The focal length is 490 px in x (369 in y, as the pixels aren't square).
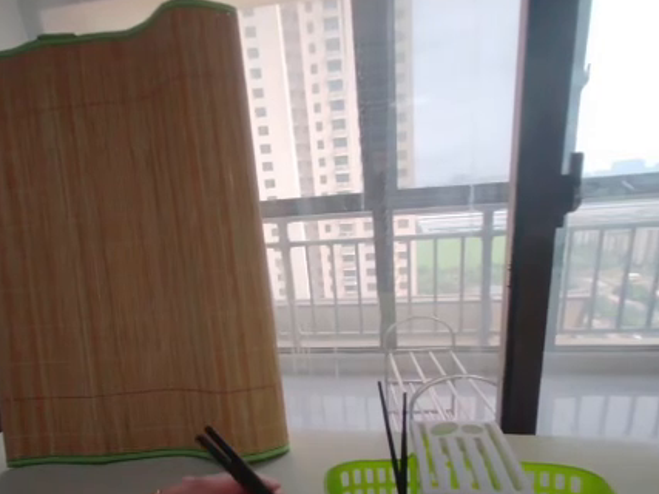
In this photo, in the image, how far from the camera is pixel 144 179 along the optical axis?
2.307 feet

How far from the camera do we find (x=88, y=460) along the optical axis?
2.212ft

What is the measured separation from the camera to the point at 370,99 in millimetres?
1943

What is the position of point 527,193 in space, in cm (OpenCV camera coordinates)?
(27.8, -9.5, 75.4)

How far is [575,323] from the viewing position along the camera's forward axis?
2.789 meters

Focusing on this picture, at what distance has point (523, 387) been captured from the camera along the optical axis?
83.4cm

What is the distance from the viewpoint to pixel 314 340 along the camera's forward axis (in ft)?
9.632

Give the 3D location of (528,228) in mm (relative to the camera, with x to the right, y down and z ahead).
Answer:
(286, -31, 758)

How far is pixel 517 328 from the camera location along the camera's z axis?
80.4 centimetres

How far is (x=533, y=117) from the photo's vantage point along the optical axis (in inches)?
28.90

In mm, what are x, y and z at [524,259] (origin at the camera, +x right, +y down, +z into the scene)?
(288, 30, 764)

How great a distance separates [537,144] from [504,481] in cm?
59.1

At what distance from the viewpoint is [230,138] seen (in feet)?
2.264
